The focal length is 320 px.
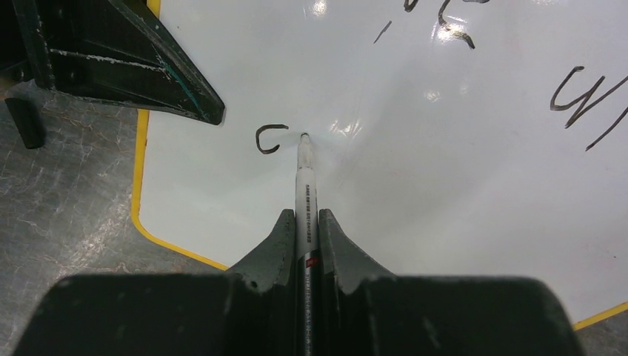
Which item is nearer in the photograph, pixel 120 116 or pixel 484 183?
pixel 484 183

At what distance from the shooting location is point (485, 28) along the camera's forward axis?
0.133m

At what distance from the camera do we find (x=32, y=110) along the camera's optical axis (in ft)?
0.867

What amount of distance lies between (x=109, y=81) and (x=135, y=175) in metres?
0.075

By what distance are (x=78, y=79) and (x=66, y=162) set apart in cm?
14.6

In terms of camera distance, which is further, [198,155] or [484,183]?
[198,155]

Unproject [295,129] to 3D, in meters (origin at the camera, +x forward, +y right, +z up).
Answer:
(0.177, -0.010, 0.028)

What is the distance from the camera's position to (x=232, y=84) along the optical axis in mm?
166

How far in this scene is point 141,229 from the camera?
0.838 feet

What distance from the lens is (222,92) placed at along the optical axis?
6.72 inches

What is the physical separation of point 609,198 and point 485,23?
0.124 metres

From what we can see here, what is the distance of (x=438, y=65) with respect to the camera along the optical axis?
5.69 inches

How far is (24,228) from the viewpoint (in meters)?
0.261

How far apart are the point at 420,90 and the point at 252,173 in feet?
0.360

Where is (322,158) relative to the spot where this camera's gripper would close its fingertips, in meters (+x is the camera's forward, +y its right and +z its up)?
(0.037, 0.007, 0.029)

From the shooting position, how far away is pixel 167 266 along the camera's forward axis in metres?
0.283

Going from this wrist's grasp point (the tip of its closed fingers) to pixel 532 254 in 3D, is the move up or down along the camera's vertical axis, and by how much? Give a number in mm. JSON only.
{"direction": "down", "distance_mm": 31}

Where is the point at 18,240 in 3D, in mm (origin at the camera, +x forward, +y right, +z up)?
(260, -240, -50)

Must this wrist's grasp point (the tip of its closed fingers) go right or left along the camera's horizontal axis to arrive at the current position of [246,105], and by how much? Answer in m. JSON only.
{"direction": "left", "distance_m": 0.035}

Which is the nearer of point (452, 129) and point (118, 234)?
point (452, 129)

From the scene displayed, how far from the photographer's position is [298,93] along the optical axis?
16.4 centimetres

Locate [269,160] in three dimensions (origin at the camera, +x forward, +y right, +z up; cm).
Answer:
(19.4, -2.6, 1.1)

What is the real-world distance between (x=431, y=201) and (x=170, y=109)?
0.159 m

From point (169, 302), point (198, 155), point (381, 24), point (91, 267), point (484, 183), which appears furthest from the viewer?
point (91, 267)

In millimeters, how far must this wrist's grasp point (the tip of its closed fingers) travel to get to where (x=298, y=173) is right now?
21

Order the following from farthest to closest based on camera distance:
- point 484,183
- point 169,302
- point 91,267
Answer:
point 91,267 > point 484,183 > point 169,302

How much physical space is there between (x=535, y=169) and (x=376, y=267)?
0.454ft
